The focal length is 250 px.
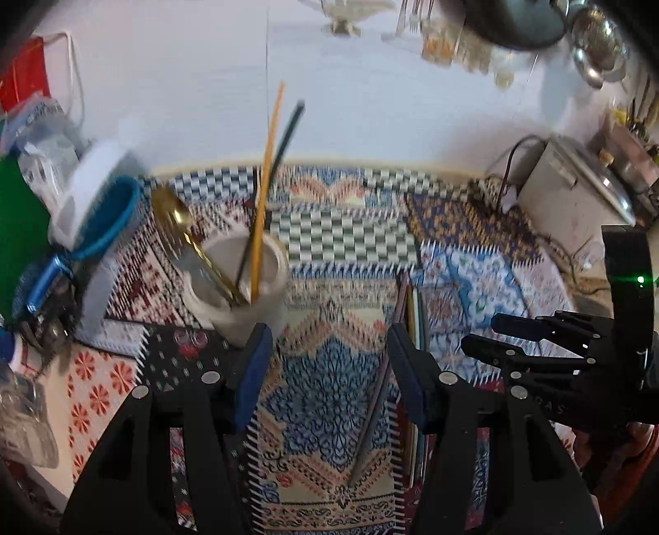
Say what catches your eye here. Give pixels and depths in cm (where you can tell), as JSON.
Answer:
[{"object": "blue bowl", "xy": [107, 222]}, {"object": "patterned cloth", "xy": [341, 238], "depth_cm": 34.5}, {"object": "gold spoon", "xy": [175, 214], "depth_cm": 17.4}, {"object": "loose grey stick", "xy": [370, 411], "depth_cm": 22.0}, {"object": "white cup", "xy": [243, 283], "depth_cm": 23.0}, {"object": "yellow chopstick", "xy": [265, 185], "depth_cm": 19.6}]

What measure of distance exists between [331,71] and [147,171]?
0.355 metres

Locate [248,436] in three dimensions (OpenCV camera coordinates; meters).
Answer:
(-0.079, 0.165, 0.194)

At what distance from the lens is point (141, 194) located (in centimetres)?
35.1

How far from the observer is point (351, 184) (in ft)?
1.277

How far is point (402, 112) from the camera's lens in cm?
33.6

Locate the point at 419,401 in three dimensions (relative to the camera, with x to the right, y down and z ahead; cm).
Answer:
(3.0, 4.5, 7.1)

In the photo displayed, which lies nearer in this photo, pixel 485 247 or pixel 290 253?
pixel 290 253

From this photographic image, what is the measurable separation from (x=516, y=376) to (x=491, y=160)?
0.474 meters

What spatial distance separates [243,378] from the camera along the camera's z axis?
78 millimetres

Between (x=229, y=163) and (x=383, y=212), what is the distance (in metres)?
0.263

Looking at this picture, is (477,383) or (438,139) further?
(438,139)

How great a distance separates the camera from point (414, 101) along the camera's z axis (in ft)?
1.047

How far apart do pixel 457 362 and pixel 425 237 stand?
19.0 centimetres

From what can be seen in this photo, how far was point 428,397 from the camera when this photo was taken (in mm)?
70

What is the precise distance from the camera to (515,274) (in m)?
0.342

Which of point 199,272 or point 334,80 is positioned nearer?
point 199,272

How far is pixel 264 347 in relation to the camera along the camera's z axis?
10.5 cm
